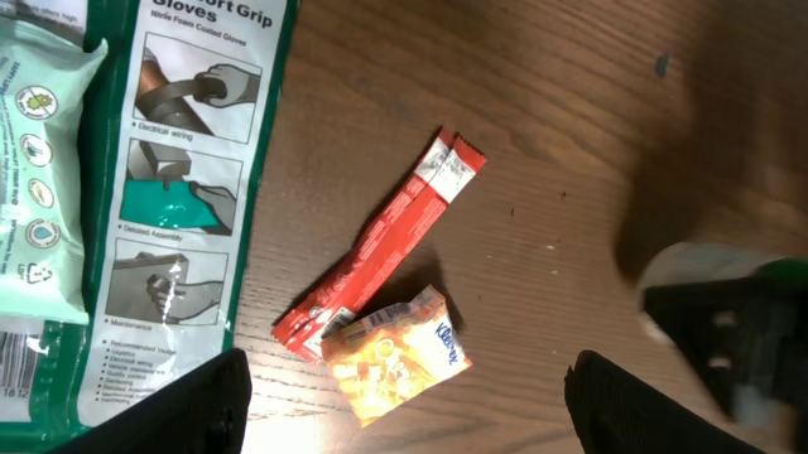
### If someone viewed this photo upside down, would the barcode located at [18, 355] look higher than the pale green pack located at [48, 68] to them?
Yes

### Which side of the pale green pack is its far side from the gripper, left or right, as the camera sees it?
Left

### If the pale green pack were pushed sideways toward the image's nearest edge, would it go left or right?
Left

